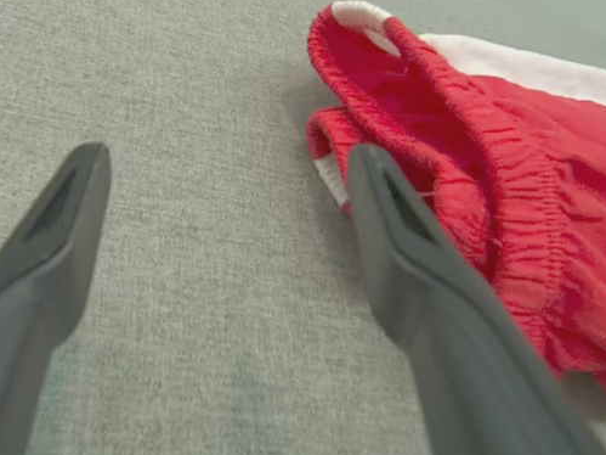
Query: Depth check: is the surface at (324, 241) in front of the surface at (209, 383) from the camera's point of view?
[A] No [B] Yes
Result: A
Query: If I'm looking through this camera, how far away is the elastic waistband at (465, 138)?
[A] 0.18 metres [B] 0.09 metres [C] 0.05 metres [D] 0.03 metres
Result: A
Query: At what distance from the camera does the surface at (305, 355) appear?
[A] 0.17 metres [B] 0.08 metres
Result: A
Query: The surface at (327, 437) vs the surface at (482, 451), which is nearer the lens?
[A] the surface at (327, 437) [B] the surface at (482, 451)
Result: B
